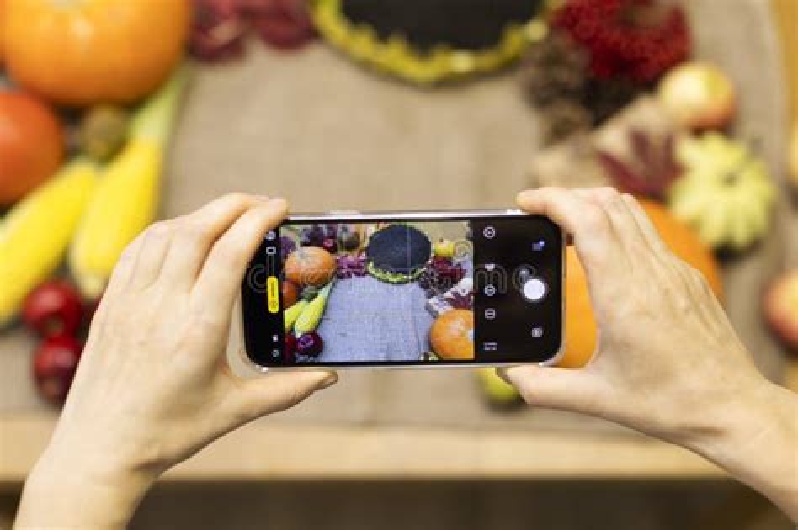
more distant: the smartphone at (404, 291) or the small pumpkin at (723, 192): the small pumpkin
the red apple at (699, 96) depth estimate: 1.012m
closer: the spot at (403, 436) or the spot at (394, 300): the spot at (394, 300)
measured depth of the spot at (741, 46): 1.060m
